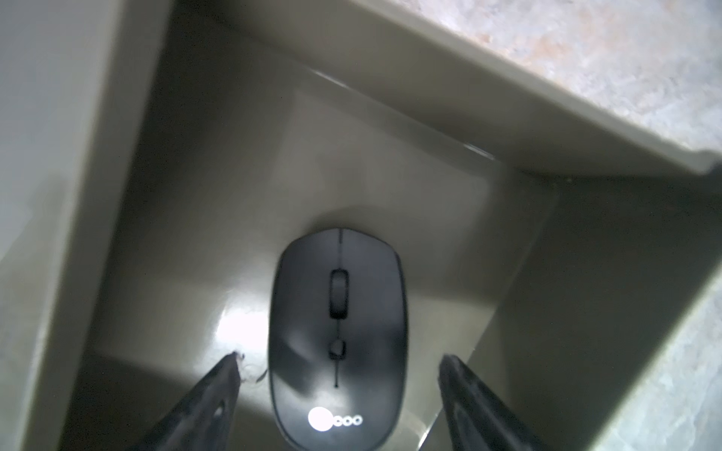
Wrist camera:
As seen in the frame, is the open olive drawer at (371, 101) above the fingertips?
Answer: Yes.
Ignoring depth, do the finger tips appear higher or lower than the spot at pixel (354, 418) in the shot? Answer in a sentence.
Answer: The finger tips are higher in the shot.
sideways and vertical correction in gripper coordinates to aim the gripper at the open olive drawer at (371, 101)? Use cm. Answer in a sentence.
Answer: It's 1.0 centimetres to the right and 8.4 centimetres up in the gripper's frame.
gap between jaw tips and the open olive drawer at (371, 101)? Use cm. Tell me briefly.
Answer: 10.2 centimetres away.
